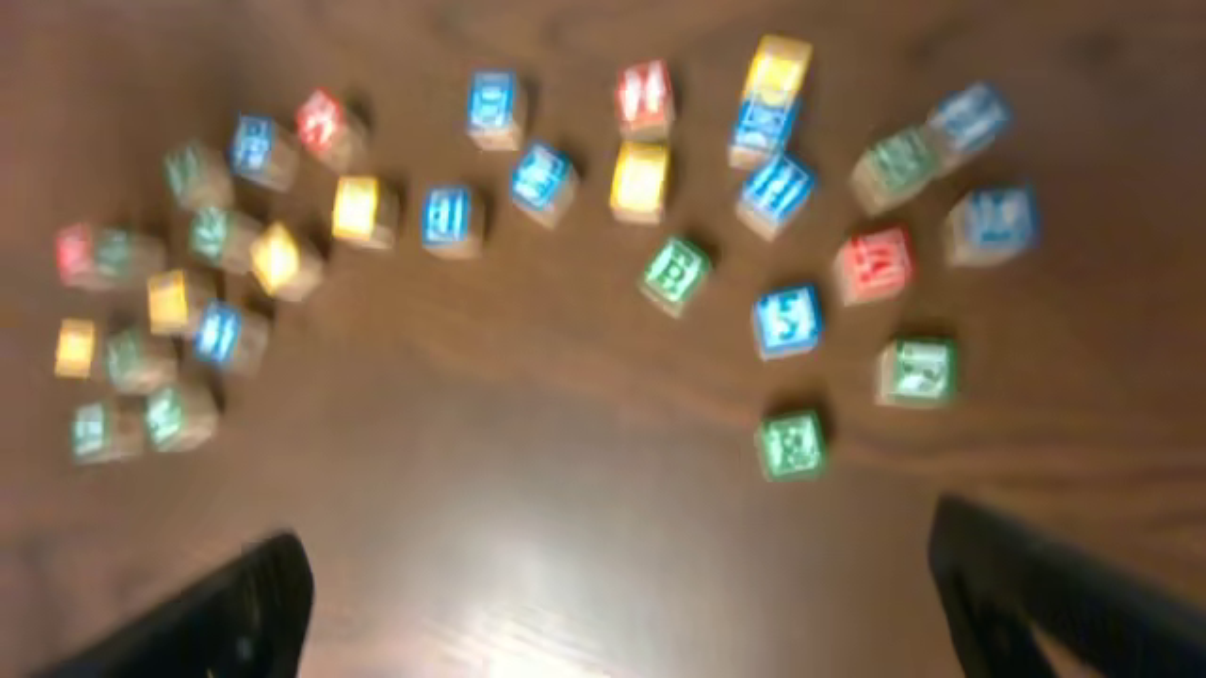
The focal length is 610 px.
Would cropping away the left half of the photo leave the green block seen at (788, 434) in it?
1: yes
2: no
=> 1
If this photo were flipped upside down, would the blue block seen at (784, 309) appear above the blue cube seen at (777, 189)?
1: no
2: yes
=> 2
